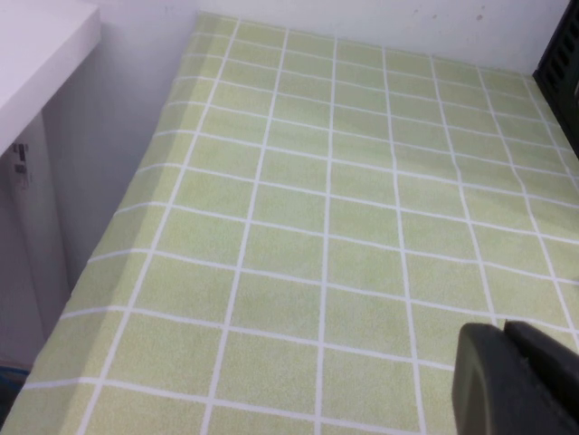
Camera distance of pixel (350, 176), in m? roughly 0.382 meters
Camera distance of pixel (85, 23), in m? roughly 0.494 meters
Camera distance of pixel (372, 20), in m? roughly 0.536 meters
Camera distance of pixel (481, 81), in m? roughly 0.533 meters
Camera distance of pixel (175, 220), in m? roughly 0.316 meters
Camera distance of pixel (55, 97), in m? roughly 0.586 meters
